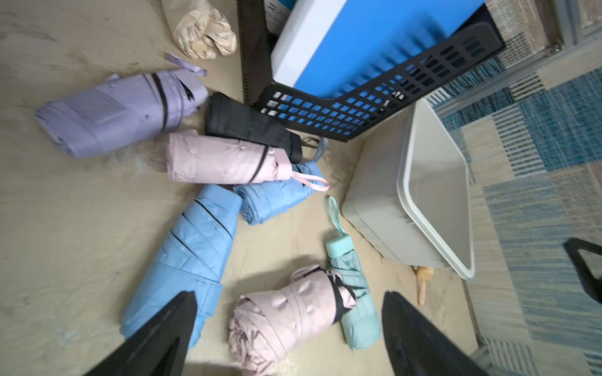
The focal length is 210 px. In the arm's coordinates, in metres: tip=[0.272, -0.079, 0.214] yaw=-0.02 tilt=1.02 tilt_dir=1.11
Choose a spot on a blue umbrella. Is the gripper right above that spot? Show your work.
Blue umbrella: pixel (195, 248)
Where the gripper would land: (194, 289)
Offset right in the picture ≈ -0.014 m
Offset up in the picture ≈ 0.039 m
Picture right, in the arm's axes = (cos(yaw), sin(yaw)) = (cos(-0.02), sin(-0.02)) = (1.000, -0.020)
Picture up, in the arm's axes = (-sin(yaw), cos(yaw)) = (0.020, 1.000)
Move = offset right × picture right + offset up × picture up = -0.014 × (1.000, -0.020) + 0.039 × (0.020, 1.000) = (-0.013, 0.039) m
New position = tip + move = (0.272, -0.079) + (-0.013, 0.039) = (0.259, -0.040) m
Length of the move = √((-0.013)² + 0.039²) = 0.041 m
Lined up (within 0.02 m)? 0.041 ≥ 0.02, so no
